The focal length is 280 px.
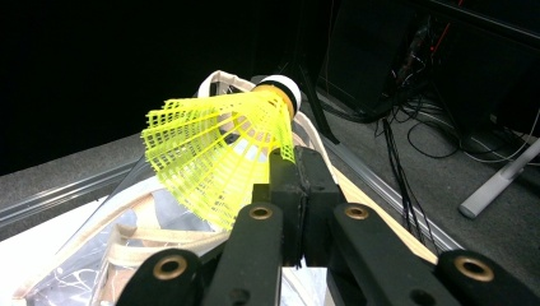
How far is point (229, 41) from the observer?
1283 mm

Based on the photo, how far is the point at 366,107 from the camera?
1576 millimetres

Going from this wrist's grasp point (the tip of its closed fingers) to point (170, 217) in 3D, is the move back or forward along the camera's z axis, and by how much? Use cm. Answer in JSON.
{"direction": "forward", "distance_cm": 14.8}

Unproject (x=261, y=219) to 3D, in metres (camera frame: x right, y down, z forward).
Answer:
(-0.002, 0.017, 0.069)

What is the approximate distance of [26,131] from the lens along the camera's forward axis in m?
0.986

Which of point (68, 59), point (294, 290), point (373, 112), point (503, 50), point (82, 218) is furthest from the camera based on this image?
point (373, 112)

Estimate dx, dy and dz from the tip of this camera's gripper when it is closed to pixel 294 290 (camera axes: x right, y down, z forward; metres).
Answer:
(0.020, 0.150, 0.201)

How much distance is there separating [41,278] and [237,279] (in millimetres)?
328

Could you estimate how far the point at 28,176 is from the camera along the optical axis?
1.080 metres

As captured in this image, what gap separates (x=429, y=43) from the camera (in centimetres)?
156.9

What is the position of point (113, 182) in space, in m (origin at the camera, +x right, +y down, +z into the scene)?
(-0.618, 0.121, 1.095)

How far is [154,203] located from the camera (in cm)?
26.7

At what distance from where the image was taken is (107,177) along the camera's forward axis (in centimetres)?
110.6

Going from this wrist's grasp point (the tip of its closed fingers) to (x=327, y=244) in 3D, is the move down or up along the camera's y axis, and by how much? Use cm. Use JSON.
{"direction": "down", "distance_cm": 2.0}

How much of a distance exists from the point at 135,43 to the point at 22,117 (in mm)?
462

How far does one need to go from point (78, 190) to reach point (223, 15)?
91.7 cm

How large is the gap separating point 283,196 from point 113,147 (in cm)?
132.8

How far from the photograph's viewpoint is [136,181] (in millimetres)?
281

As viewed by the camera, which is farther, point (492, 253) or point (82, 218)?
point (492, 253)

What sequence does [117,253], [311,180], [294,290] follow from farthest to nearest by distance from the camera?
1. [294,290]
2. [117,253]
3. [311,180]

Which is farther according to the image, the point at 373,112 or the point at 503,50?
the point at 373,112

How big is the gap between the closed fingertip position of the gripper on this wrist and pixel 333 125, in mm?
1496

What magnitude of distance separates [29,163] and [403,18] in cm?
165.9

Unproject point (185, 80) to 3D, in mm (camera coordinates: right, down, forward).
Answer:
(-384, -327, 1262)

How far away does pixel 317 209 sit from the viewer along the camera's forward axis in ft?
0.260

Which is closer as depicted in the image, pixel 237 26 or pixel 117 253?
pixel 117 253

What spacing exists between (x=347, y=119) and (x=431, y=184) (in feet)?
1.818
